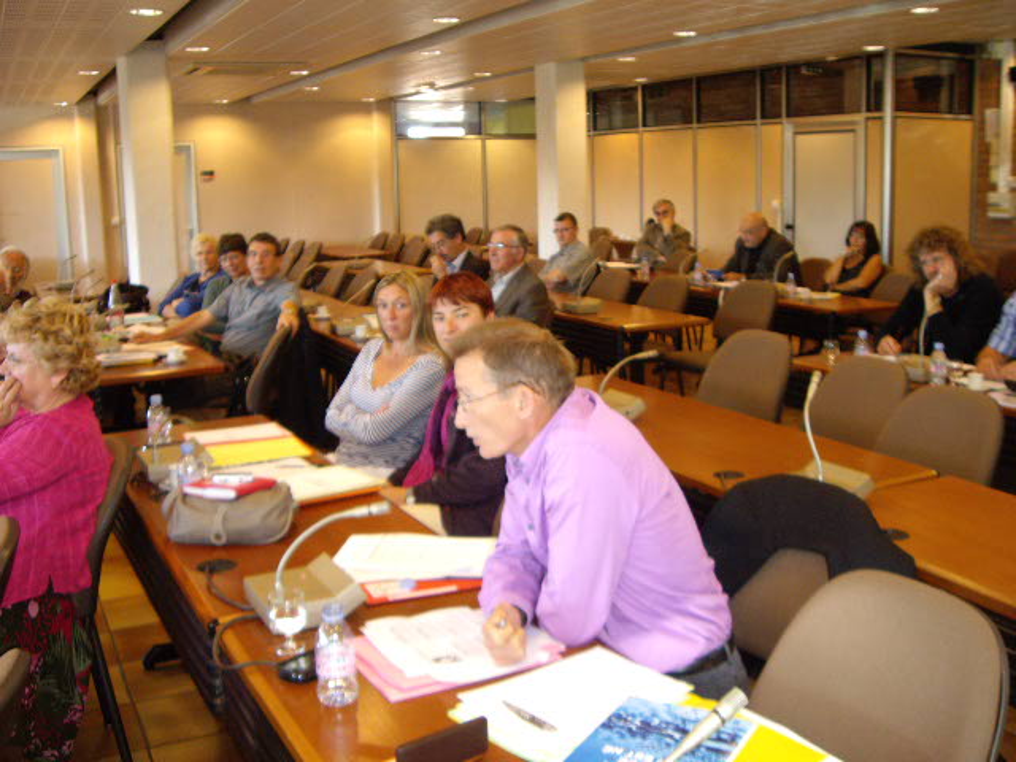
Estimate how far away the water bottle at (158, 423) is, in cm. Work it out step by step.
Endpoints: (159, 393), (159, 445)
Real span ≈ 16.4 cm
Span in pixels = 445 − 393 = 52 px
Focal length ≈ 1110 px
Depth = focal length × real span ÷ span in pixels = 1110 × 16.4 ÷ 52 = 350.1 cm
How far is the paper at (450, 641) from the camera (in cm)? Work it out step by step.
Endpoints: (372, 645), (563, 646)
Real span ≈ 33.3 cm
Span in pixels = √((563 − 372)² + (646 − 645)²) = 191 px
Depth = focal length × real span ÷ span in pixels = 1110 × 33.3 ÷ 191 = 193.5 cm
